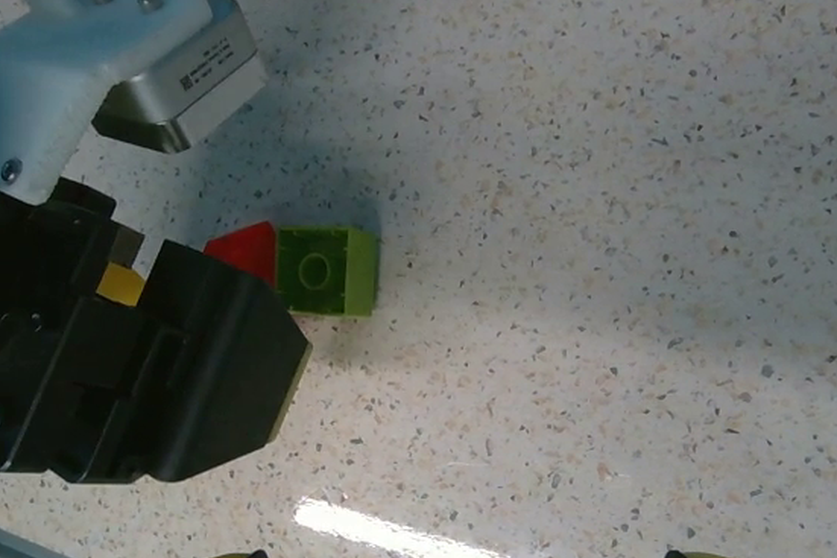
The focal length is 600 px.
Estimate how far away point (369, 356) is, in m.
0.232
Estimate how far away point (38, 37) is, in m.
0.142
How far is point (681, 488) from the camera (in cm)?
19.4
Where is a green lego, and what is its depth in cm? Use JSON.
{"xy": [324, 265], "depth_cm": 21.5}
